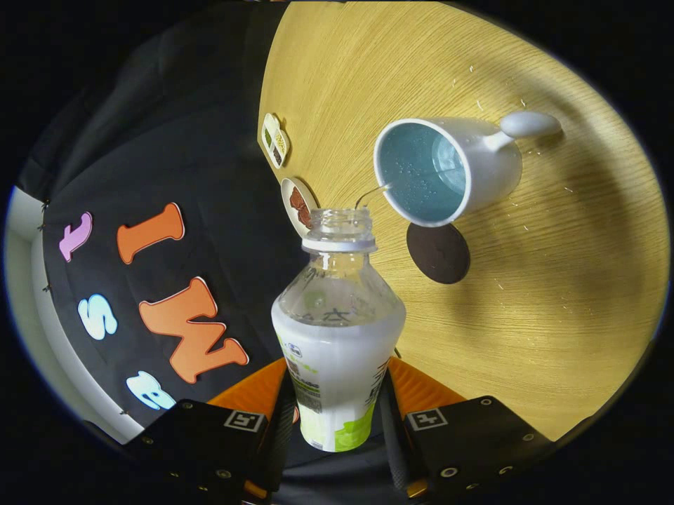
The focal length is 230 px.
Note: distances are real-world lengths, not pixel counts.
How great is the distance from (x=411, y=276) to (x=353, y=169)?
0.21 metres

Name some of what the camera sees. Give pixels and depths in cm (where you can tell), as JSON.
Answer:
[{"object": "round dark brown coaster", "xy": [438, 252], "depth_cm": 26.3}, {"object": "wooden table", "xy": [550, 280]}, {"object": "clear plastic bottle", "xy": [338, 330]}, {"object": "thin stream", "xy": [372, 191], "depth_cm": 30.9}, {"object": "white cup", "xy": [444, 172]}]

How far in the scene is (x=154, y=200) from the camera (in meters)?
0.58

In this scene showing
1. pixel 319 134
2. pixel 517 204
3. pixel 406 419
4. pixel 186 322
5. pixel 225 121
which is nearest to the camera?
pixel 406 419

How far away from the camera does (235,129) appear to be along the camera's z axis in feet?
2.23

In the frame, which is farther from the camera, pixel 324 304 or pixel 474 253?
pixel 474 253

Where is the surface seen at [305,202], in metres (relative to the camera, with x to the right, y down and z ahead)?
(-0.070, -0.127, 0.493)

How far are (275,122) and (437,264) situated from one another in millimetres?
472

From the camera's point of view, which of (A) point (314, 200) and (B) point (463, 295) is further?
(A) point (314, 200)

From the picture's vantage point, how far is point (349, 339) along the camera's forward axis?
77 mm

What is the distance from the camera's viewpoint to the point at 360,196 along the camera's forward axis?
0.35m

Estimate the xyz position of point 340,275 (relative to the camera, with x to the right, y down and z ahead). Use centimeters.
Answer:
(0.1, 1.0, 9.1)

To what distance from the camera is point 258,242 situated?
0.66 meters

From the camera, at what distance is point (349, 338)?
7.7 cm

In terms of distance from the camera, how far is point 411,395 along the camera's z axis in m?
0.09

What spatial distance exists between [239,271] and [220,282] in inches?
2.75

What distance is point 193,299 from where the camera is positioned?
0.58 metres

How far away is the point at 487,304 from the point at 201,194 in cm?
78.8
